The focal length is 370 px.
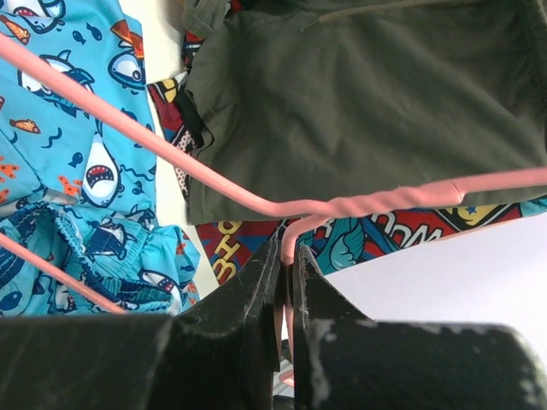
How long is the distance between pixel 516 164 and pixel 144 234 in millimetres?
343

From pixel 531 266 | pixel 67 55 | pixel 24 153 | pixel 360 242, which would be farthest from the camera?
pixel 531 266

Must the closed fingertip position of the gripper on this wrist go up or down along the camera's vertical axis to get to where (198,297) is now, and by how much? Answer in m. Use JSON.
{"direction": "down", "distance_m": 0.101}

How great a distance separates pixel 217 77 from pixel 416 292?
585 mm

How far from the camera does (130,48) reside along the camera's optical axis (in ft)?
1.149

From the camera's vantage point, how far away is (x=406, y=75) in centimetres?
34.8

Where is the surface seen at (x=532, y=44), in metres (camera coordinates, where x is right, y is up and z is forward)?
(0.229, 0.141, 0.309)

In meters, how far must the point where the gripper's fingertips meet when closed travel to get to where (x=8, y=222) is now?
0.168

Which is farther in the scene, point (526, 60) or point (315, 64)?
point (315, 64)

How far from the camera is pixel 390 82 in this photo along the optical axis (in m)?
0.356

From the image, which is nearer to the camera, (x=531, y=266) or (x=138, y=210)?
(x=138, y=210)

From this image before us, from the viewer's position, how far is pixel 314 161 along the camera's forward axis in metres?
0.402

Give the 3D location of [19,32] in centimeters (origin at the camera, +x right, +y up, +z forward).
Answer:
(-18.1, 12.3, 27.7)

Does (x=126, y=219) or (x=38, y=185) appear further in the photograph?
(x=126, y=219)

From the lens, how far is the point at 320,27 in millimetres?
379

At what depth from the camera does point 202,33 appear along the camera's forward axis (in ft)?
1.407

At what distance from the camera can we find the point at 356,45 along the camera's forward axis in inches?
14.37

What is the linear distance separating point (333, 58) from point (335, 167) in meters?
0.112

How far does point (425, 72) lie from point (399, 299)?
21.89 inches

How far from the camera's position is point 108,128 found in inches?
14.05

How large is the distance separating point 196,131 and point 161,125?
5.2 cm

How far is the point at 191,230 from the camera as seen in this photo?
48.8 cm

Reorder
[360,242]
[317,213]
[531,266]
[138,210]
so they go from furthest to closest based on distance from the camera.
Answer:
1. [531,266]
2. [360,242]
3. [138,210]
4. [317,213]

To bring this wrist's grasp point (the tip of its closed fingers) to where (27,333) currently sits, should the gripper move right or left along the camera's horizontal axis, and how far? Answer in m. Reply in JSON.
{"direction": "left", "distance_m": 0.029}

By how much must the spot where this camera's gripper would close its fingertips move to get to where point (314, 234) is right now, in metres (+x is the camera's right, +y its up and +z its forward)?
(0.047, -0.020, 0.327)

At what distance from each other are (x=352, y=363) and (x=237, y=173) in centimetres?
43.3

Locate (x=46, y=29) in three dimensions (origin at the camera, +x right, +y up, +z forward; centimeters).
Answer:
(-17.3, 13.4, 29.6)
